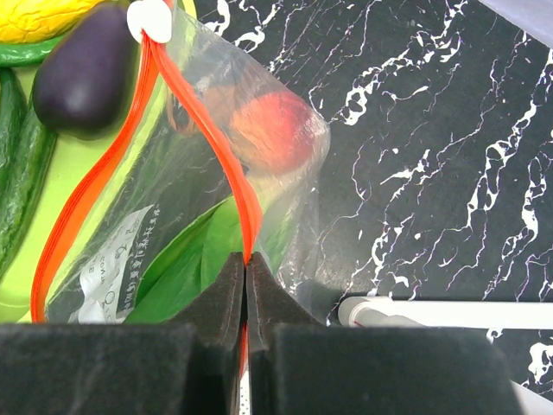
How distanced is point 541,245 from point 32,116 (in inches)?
20.57

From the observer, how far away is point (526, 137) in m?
0.416

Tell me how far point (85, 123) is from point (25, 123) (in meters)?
0.069

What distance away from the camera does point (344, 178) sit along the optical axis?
1.281 ft

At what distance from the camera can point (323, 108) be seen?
395 millimetres

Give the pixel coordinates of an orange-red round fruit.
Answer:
[285,130]

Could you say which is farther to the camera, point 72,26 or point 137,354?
point 72,26

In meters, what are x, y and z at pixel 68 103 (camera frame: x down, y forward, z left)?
(-0.088, 0.305, 0.176)

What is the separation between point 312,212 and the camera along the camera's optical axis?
15.07 inches

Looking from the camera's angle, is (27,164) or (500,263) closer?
(27,164)

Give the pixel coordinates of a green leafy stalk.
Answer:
[187, 260]

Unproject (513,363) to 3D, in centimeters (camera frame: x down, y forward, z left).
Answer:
(15.7, 38.9, -23.8)

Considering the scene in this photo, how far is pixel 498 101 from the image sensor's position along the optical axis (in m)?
0.417

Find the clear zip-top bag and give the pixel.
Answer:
(169, 173)

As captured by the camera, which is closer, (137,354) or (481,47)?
(137,354)

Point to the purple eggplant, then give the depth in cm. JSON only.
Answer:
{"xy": [86, 73], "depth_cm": 30.6}

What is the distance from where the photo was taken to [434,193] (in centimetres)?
39.9

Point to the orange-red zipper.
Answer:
(207, 130)

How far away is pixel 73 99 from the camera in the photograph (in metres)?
0.305

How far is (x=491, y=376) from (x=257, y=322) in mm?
53

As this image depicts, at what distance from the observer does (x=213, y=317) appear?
0.082 metres

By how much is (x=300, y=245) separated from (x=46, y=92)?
0.267 meters
